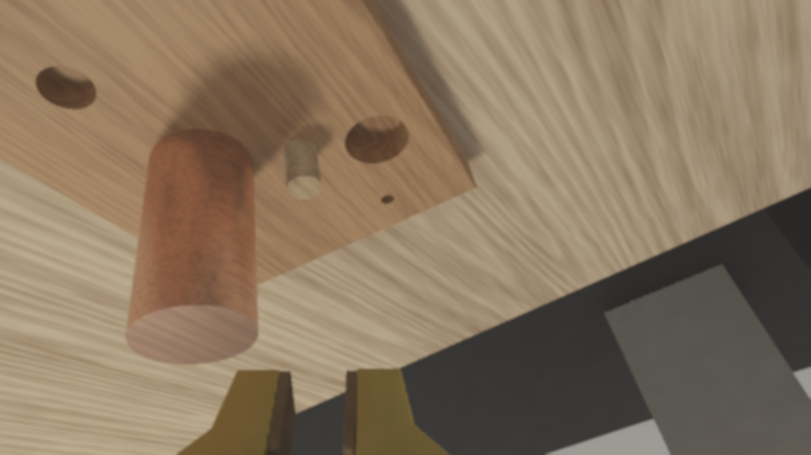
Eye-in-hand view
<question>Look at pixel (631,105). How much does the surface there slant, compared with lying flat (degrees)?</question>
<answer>0</answer>
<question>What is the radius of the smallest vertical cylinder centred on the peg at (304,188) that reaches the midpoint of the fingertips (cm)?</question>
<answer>1.9</answer>
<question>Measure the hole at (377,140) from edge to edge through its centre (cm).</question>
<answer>2.2</answer>
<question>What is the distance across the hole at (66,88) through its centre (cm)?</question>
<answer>1.4</answer>
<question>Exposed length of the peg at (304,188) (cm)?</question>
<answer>1.6</answer>
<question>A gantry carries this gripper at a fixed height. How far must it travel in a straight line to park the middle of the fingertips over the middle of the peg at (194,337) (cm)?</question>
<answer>3.8</answer>
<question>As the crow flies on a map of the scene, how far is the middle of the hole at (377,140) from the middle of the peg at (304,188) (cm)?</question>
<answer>2.6</answer>
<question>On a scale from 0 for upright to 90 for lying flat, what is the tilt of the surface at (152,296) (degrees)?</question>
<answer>0</answer>
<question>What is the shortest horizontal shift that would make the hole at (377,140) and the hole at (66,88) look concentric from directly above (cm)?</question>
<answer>9.1</answer>
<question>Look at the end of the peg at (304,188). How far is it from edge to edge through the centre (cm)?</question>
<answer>1.1</answer>
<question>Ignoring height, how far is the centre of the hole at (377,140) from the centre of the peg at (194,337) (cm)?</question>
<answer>5.8</answer>
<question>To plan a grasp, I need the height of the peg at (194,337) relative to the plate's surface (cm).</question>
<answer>6.1</answer>
